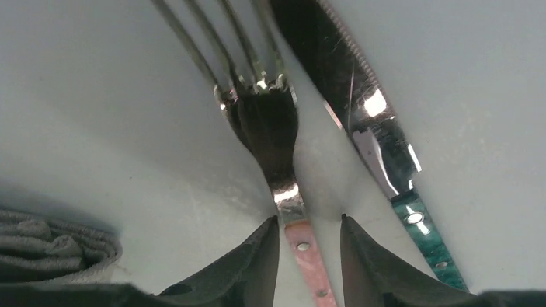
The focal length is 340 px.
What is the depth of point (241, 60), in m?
0.100
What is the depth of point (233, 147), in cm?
12.2
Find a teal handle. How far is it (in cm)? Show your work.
Pixel: (426, 237)
Endpoints: (419, 250), (441, 237)
Apparent size = √((441 - 419)² + (250 - 237)²) = 26 px
Physical size ≈ 1.2 cm
Distance from the camera = focal length × physical size / apparent size = 340 × 1.2 / 26 = 15.7 cm
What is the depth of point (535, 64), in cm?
10.9
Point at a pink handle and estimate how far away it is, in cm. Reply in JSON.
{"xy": [314, 276], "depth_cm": 16.9}
